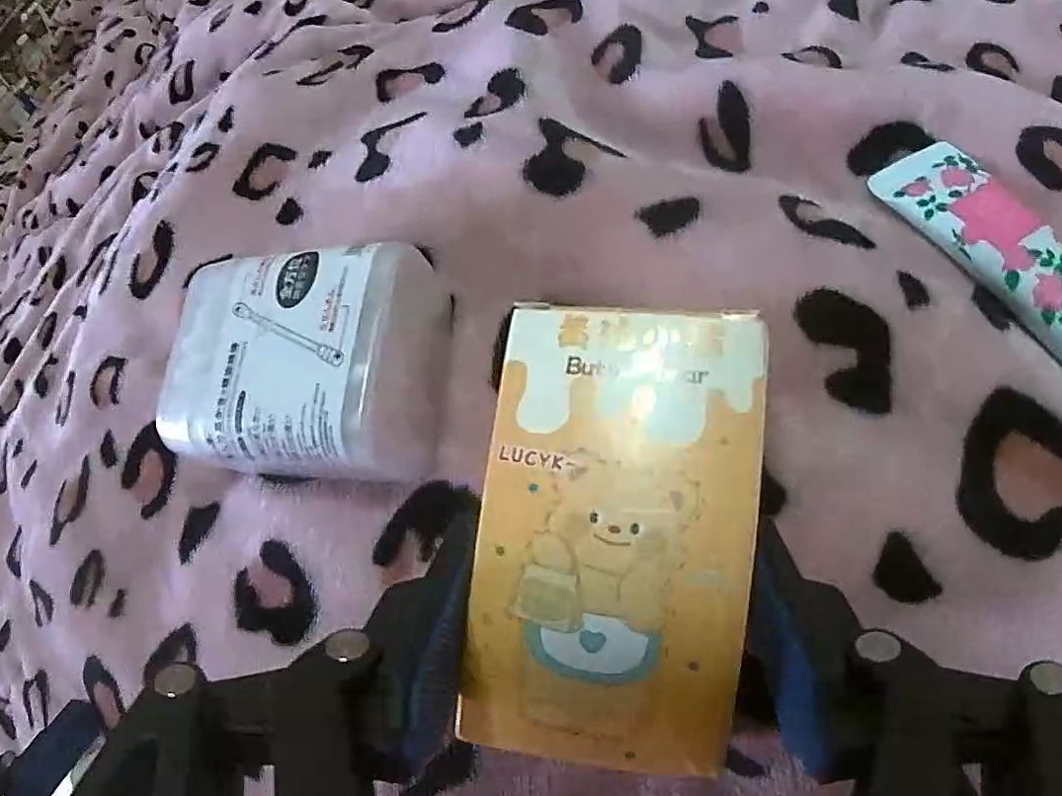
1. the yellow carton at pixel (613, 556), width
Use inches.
Approx. 1.8 in.
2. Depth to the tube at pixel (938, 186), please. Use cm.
Approx. 15.2 cm.
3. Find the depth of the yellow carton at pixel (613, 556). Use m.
Approx. 0.095 m.
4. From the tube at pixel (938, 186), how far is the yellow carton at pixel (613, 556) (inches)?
Approx. 5.4 in.
